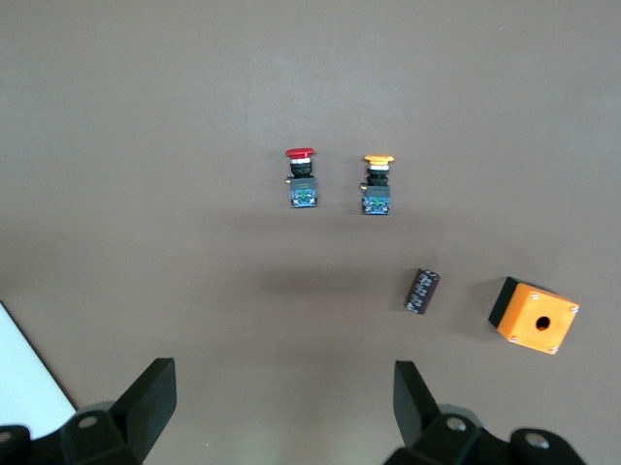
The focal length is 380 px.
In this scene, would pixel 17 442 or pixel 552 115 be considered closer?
pixel 17 442

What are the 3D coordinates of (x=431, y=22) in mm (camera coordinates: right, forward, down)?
(152, 480, -273)

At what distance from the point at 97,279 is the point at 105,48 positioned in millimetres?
323

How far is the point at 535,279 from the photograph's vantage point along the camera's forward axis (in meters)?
0.56

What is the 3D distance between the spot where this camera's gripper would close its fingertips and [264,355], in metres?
0.45

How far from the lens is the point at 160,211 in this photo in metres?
0.54

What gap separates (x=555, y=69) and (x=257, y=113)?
0.40 meters

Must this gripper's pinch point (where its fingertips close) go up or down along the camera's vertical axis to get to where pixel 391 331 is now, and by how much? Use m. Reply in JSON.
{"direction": "down", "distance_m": 0.091}

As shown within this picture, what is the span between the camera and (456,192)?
20.78 inches

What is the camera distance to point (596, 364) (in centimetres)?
58.7

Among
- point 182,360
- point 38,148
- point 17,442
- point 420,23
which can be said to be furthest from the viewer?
point 182,360

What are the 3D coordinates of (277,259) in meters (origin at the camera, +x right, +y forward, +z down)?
(-0.051, 0.550, 0.037)

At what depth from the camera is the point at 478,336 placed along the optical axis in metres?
0.58

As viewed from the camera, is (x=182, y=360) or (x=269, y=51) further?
(x=182, y=360)

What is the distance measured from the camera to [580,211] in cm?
53.3

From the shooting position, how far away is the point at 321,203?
0.53m

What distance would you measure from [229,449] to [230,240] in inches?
14.25

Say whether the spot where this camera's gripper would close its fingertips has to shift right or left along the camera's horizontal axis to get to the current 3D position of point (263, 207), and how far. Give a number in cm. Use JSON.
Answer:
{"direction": "left", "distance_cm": 5.9}

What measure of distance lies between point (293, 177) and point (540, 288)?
15.84 inches

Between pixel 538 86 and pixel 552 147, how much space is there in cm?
8.5

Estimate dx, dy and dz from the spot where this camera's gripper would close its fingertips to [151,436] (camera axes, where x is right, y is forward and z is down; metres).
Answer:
(-0.044, -0.038, 0.009)

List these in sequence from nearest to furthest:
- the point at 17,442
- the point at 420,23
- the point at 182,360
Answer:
1. the point at 17,442
2. the point at 420,23
3. the point at 182,360

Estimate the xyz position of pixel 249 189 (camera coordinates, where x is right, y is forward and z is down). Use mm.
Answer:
(-88, 527, -63)

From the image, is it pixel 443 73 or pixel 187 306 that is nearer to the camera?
pixel 443 73

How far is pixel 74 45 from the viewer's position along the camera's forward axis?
48.6 cm

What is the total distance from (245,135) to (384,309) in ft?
1.07

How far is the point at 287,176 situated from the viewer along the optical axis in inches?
20.55
